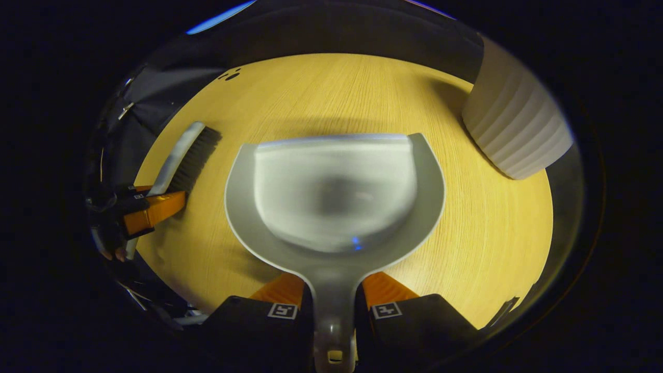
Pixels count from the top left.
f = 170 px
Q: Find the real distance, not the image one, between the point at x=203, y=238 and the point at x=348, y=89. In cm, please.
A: 34.8 cm
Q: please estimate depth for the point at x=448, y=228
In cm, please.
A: 15.0 cm
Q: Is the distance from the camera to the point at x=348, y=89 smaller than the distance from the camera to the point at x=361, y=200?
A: no
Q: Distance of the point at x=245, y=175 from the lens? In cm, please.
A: 16.5 cm
